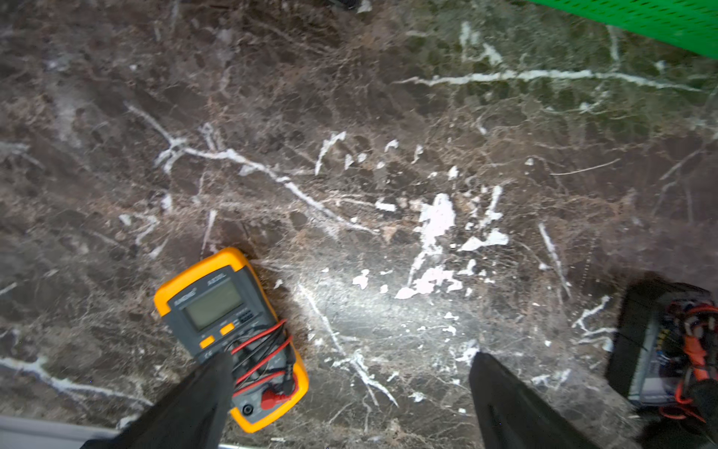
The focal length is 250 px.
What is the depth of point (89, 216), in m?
0.219
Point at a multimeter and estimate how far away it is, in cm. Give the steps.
Position in the image: (213, 306)
Edges: (190, 267), (284, 413)
Apparent span = √((284 − 190)² + (413 − 267)²) = 174 px
Real span ≈ 14.2 cm
Distance from the camera = focal length × real span ÷ apparent span = 250 × 14.2 ÷ 174 = 20.4 cm
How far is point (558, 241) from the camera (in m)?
0.248
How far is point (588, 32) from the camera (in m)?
0.212
